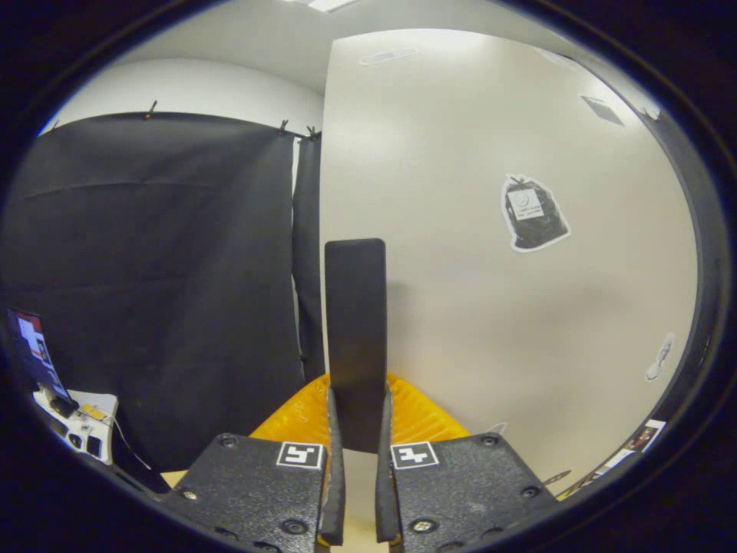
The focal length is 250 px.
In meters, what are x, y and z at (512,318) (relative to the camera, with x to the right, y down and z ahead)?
(0.076, 0.024, 0.112)

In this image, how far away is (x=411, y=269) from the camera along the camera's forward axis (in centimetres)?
13.4

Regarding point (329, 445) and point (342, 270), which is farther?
point (342, 270)

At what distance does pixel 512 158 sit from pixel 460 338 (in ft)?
0.402

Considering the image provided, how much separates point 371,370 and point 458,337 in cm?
5.0

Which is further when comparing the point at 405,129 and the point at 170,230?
the point at 170,230

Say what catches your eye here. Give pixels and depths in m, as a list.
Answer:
- cabinet door (479, 307): 0.119 m

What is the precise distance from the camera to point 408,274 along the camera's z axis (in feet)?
0.442

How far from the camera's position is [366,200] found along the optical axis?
5.80 inches

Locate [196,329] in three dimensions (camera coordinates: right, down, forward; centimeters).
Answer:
(-43.6, 14.9, 49.9)

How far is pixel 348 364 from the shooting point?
114mm

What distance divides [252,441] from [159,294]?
0.568 metres

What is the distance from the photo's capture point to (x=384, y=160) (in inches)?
5.67

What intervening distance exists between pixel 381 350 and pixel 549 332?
92 mm

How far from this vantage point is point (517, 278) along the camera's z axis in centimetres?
11.2

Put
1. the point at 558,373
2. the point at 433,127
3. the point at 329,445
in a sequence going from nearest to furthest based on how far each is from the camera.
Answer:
the point at 329,445, the point at 558,373, the point at 433,127

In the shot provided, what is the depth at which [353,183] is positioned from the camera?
15.2cm

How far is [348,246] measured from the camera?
0.112 m
